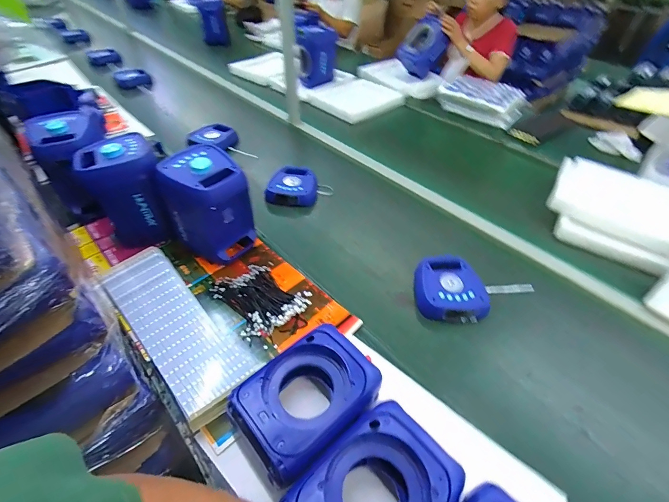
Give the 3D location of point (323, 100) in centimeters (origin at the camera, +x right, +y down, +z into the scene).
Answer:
(-5.1, -66.2, 150.4)

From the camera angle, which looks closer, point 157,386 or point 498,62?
point 157,386

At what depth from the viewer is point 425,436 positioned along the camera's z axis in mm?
511

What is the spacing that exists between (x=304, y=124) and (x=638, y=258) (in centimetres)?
113.1

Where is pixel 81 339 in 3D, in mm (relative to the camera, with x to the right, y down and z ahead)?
(-401, 140, 541)

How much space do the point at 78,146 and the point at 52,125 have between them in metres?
0.114

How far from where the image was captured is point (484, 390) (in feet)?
2.300

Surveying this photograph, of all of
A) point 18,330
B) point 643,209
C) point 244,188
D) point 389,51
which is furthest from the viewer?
point 389,51

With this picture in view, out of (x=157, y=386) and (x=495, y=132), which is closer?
(x=157, y=386)

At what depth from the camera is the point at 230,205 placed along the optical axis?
77.0 cm

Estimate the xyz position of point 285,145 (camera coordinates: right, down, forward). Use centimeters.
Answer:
(-20.3, -43.5, 141.0)

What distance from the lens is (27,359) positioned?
493 mm

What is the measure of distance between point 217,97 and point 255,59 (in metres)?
0.629

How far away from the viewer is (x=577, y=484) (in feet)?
1.927

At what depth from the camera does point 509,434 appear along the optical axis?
652 millimetres

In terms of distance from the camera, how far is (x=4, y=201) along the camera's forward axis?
46.0 cm

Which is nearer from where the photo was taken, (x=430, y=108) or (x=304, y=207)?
(x=304, y=207)

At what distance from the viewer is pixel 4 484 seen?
8.33 inches

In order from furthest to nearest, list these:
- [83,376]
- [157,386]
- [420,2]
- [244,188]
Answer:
[420,2]
[244,188]
[157,386]
[83,376]

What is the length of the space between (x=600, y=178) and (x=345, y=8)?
1.872 m

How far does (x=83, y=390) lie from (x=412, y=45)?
162.4 cm

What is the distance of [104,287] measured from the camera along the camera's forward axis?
0.752m

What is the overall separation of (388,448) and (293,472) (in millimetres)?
143
